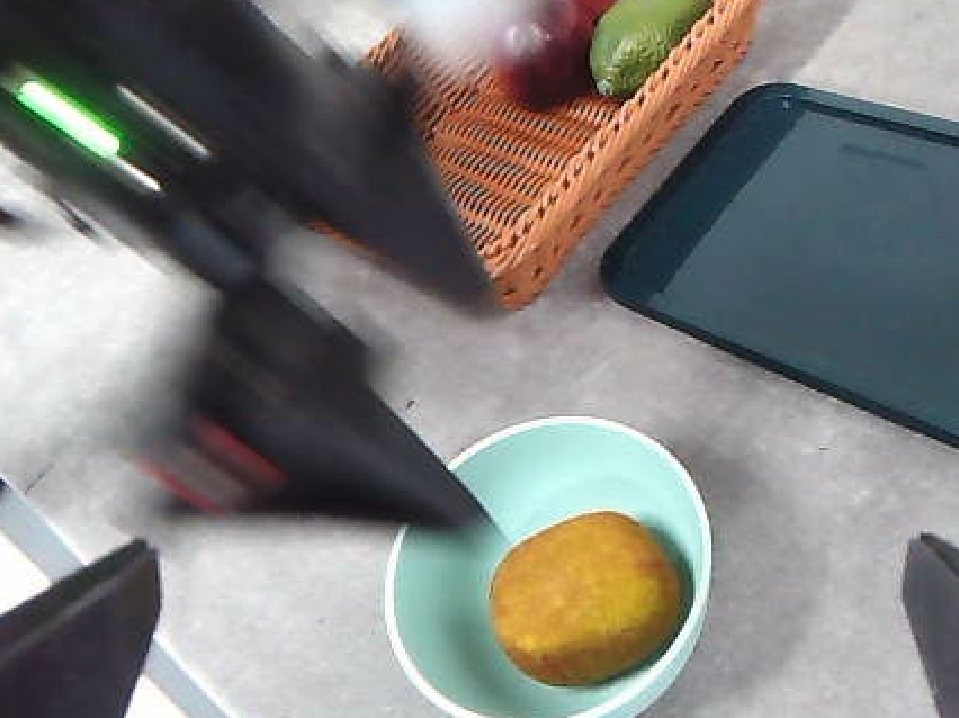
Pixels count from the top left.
| forward gap from fingertips along the gripper's pointing direction to the yellow-brown fruit at [586, 597] | 19.5 cm |
| shift to point the gripper at the yellow-brown fruit at [586, 597] | 1.9 cm to the right, 14.7 cm down |
| the bowl at [557, 458]/the flat dark plate at [942, 284] closer to jaws | The bowl |
